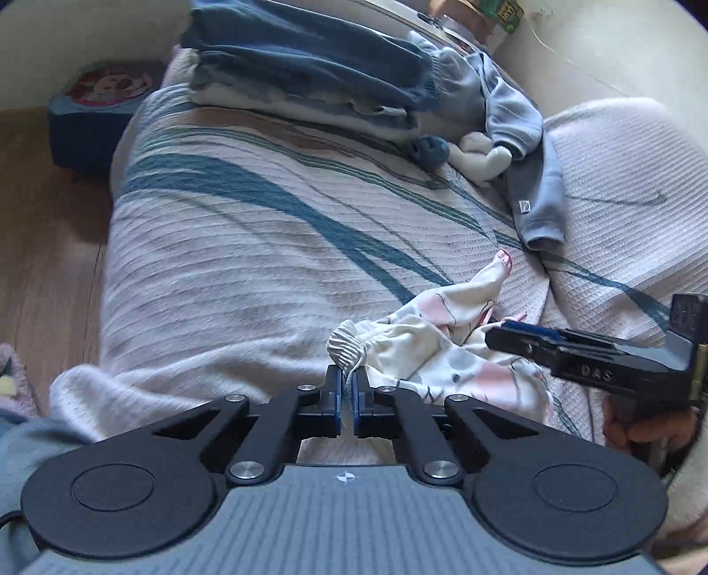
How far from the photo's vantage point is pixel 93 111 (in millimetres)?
409

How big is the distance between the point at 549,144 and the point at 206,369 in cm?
60.1

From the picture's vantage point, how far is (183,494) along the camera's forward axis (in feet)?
0.16

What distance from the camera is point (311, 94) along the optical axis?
1.062ft

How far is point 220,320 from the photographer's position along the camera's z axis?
0.684 ft

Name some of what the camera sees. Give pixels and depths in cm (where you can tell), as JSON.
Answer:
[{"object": "white-and-pink garment", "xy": [442, 345]}, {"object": "striped bedspread", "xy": [248, 247], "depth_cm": 23.9}]

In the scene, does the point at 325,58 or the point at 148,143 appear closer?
the point at 148,143

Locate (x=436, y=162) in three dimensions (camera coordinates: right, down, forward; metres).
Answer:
(0.125, -0.181, 0.411)

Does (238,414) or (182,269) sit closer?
(238,414)

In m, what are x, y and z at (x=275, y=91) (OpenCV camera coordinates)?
(-0.074, -0.220, 0.303)

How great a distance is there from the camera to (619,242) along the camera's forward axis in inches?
14.77

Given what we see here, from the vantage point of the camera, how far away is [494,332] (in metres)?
0.23

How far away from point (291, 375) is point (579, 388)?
0.40m

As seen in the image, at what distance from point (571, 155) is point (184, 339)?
0.64m

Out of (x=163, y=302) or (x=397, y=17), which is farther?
(x=397, y=17)

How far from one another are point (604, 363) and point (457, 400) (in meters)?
0.14

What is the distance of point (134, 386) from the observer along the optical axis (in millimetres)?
176

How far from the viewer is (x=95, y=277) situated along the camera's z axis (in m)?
0.51
